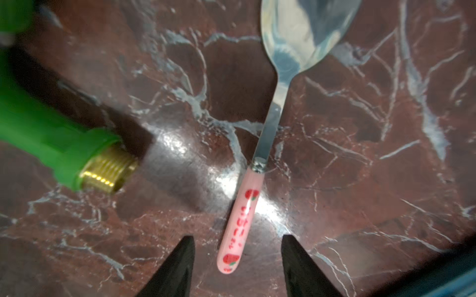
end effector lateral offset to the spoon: 2.6 centimetres to the right
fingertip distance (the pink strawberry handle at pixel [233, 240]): 0.9 centimetres
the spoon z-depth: 6.2 centimetres
